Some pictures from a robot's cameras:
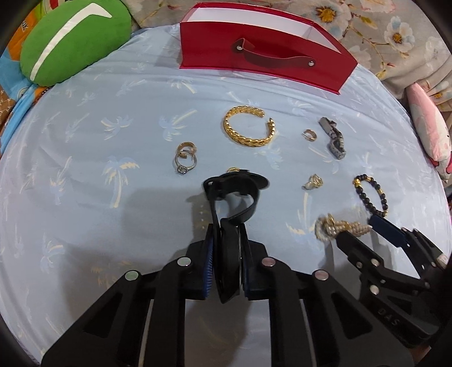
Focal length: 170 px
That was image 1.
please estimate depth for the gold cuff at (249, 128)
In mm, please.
189 mm

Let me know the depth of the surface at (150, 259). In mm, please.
116 mm

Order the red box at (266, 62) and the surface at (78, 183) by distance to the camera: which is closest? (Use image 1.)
the surface at (78, 183)

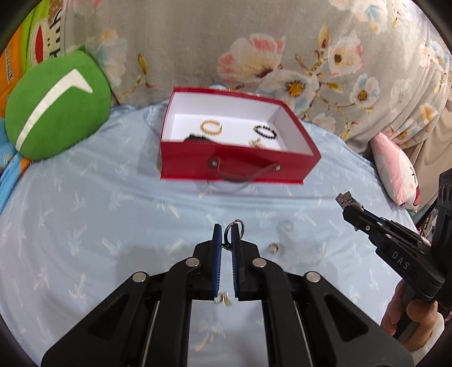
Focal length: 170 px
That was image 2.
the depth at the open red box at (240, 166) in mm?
328 mm

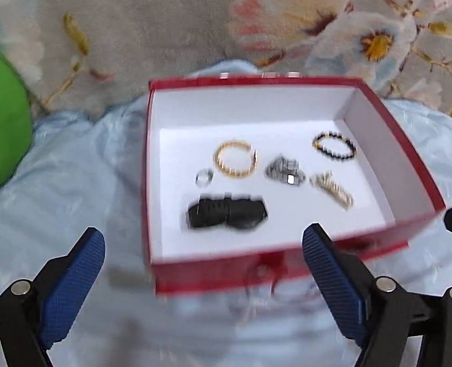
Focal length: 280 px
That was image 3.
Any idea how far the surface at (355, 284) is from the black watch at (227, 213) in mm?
241 mm

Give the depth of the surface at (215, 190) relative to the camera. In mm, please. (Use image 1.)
127 mm

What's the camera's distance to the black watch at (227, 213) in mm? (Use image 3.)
316 mm

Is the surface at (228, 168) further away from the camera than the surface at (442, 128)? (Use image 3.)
no

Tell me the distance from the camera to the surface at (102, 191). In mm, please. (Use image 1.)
135 mm

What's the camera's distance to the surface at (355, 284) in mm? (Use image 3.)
78 mm

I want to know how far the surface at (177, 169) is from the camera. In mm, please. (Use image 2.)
314 mm

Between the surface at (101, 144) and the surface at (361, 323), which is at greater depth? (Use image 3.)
the surface at (101, 144)

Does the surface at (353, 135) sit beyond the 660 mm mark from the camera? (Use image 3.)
no

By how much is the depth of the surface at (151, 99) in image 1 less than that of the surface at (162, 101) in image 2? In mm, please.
273 mm

